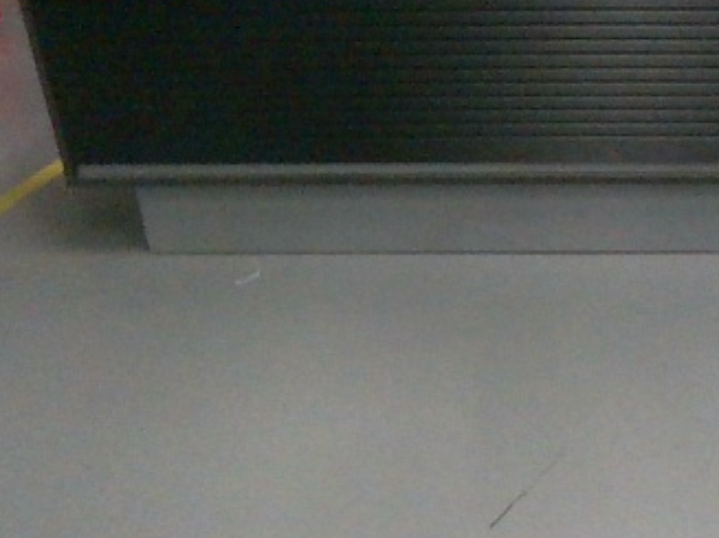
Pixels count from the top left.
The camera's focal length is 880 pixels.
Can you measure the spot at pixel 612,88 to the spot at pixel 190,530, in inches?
Estimated: 37.1in.
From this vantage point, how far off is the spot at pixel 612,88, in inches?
56.5in or so.
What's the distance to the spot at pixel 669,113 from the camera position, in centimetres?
Looks like 143.1cm.
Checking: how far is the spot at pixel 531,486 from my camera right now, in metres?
It's about 1.033m away.
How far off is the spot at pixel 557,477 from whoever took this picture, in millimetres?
About 1041mm.
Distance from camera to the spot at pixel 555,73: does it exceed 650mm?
Yes.
